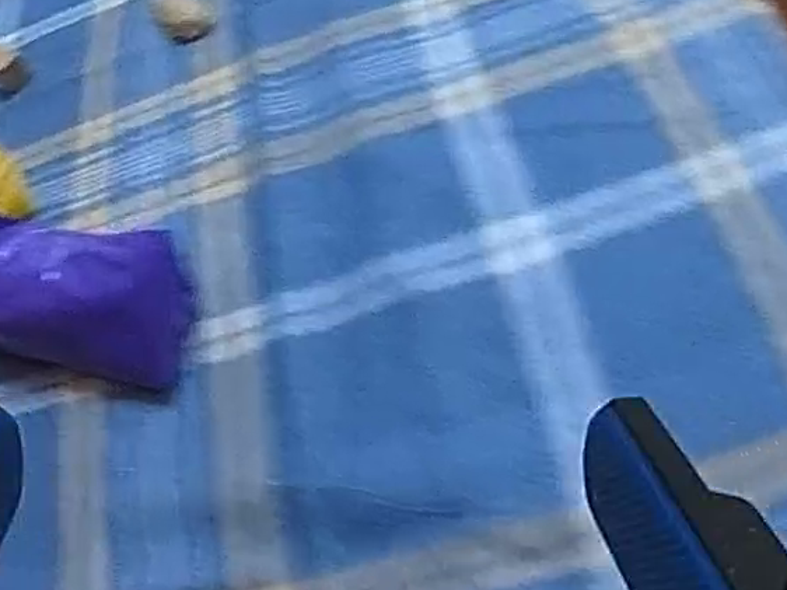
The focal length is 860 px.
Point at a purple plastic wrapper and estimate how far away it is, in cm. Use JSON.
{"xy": [104, 306], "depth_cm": 18.2}
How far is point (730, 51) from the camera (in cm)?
19.2
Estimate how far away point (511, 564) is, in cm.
13.9
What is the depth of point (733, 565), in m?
0.074
